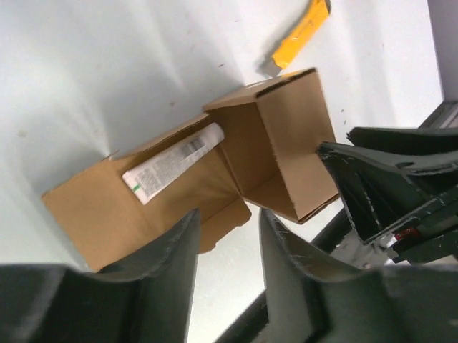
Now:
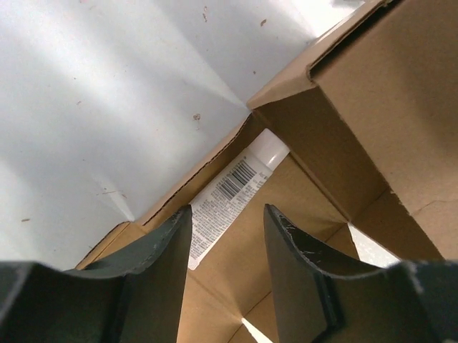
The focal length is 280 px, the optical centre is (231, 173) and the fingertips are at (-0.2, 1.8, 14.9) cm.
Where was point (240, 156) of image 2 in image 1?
[195, 134]
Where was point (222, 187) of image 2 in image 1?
[182, 149]
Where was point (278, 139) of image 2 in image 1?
[218, 131]
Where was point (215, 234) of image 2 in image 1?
[168, 180]
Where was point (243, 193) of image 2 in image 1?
[193, 156]
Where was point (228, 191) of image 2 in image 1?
[185, 152]
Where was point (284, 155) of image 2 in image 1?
[221, 140]
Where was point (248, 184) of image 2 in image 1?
[198, 151]
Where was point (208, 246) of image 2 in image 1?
[160, 188]
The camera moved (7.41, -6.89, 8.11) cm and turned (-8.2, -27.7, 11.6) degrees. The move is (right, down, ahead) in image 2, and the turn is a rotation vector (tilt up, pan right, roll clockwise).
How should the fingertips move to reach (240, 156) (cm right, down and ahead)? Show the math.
Match in image 1: (195, 134)
Lens distortion: small
Without the rotation = (195, 134) rotated by (8.2, 27.7, -11.6) degrees = (323, 83)
Disparity in x = 323 - 240 = 83 px
Pixels from centre = 323 - 231 = 92 px
Depth = (focal length * move right - pixels from centre * move ahead) / disparity = (280 * 7.41 - 92 * 8.11) / 83 = (2074.8 - 746.12) / 83 = 1328.68 / 83 = 16.0 cm
Right of the camera = (x - centre x) * depth / focal length = (240 - 231) * 16.0 / 280 = 0.5 cm
Down from the camera = (y - centre y) * depth / focal length = (156 - 173) * 16.0 / 280 = -1.0 cm
From the fingertips = (right, down, depth) - fingertips = (0.5, -1.0, 16.0) - (-0.2, 1.8, 14.9) = (0.7, -2.8, 1.1) cm
Between the fingers? no
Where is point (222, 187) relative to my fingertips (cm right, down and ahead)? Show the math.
Match in image 1: (182, 149)
Lens distortion: small
Without the rotation = (182, 149) rotated by (8.2, 27.7, -11.6) degrees = (312, 103)
Disparity in x = 312 - 222 = 90 px
Pixels from centre = 312 - 231 = 81 px
Depth = (focal length * move right - pixels from centre * move ahead) / disparity = (280 * 7.41 - 81 * 8.11) / 90 = (2074.8 - 656.91) / 90 = 1417.89 / 90 = 15.8 cm
Right of the camera = (x - centre x) * depth / focal length = (222 - 231) * 15.8 / 280 = -0.5 cm
Down from the camera = (y - centre y) * depth / focal length = (187 - 173) * 15.8 / 280 = 0.8 cm
From the fingertips = (right, down, depth) - fingertips = (-0.5, 0.8, 15.8) - (-0.2, 1.8, 14.9) = (-0.3, -1.0, 0.9) cm
Between the fingers? maybe
